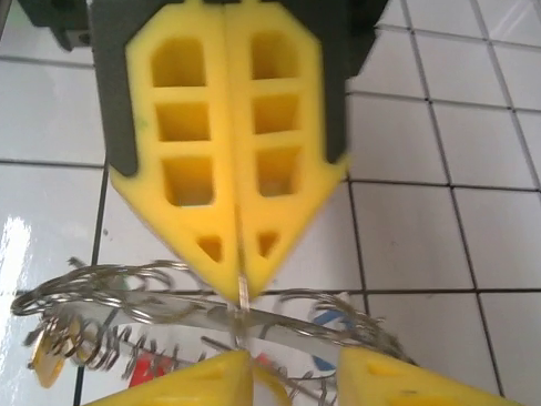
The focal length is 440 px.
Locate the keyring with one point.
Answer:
[298, 332]

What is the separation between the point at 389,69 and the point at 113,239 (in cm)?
31.9

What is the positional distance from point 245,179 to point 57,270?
26.0 centimetres

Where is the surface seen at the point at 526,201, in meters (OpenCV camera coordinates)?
(0.245, -0.002, 0.409)

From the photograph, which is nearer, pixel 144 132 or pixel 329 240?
pixel 144 132

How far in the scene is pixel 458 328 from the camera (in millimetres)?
338

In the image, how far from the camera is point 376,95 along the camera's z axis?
43.3cm

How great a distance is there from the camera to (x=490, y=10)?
1.755 ft

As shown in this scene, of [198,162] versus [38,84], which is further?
[38,84]

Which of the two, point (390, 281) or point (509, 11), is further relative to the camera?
point (509, 11)

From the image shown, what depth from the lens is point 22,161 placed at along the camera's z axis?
1.096 ft

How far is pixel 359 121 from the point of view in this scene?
16.29 inches

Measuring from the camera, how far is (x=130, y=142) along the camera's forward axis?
88 mm

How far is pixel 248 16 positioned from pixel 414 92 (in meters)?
0.395

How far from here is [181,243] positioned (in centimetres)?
9.1

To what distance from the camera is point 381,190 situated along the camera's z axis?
1.259ft

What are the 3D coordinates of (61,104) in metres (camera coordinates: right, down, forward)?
(-0.170, -0.080, 0.362)

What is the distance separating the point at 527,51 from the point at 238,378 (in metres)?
0.578
